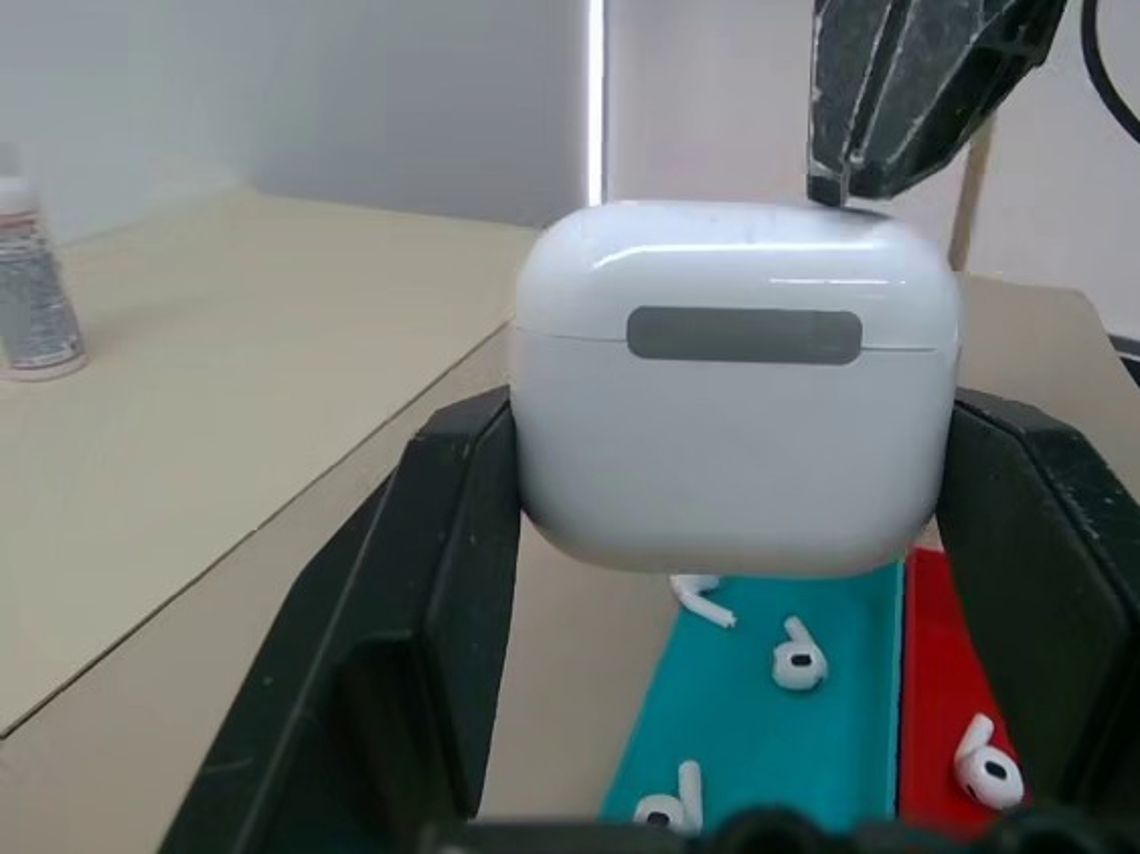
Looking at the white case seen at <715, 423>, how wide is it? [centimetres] 4.7 cm.
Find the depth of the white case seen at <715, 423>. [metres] 0.085 m.
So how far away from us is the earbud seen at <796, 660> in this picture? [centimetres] 25.5 cm.
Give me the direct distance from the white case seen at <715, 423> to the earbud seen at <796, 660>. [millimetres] 196 mm.
